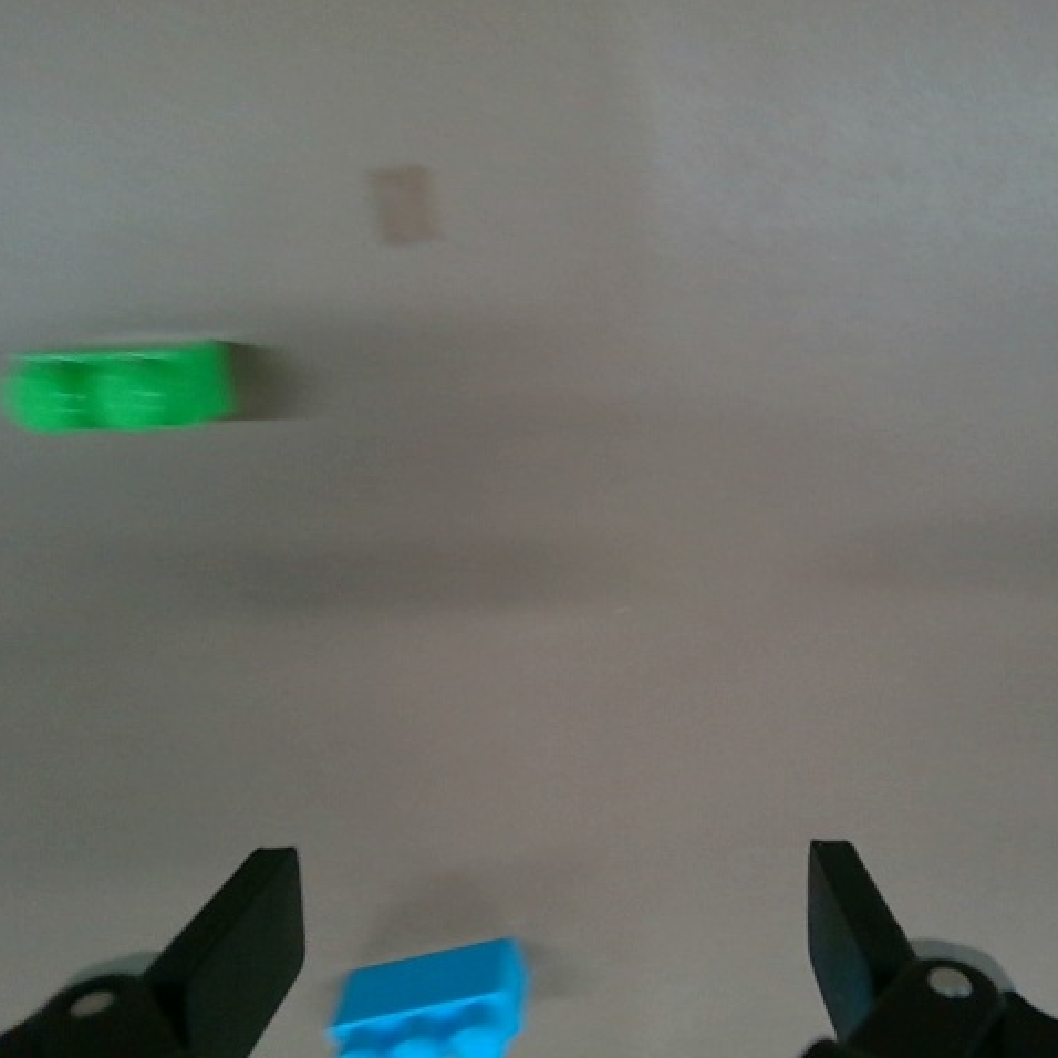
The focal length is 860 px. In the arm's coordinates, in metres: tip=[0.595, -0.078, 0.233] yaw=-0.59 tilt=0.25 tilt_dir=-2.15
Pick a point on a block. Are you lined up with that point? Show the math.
Block: pixel (445, 1003)
Spot straight below the gripper: (587, 494)
Error right in the picture ≈ -0.082 m
Error up in the picture ≈ -0.266 m
Picture right, in the arm's axes = (cos(yaw), sin(yaw)) = (cos(-0.59), sin(-0.59)) = (0.831, -0.556)
Picture up, in the arm's axes = (-sin(yaw), cos(yaw)) = (0.556, 0.831)
Move = error right · picture right + error up · picture up = -0.082 · (0.831, -0.556) + (-0.266) · (0.556, 0.831) = (-0.216, -0.175) m
Goal = tip + move = (0.595, -0.078) + (-0.216, -0.175) = (0.379, -0.253) m
Distance to move = √((-0.216)² + (-0.175)²) = 0.278 m
Lined up (within 0.02 m)? 0.278 ≥ 0.02, so no
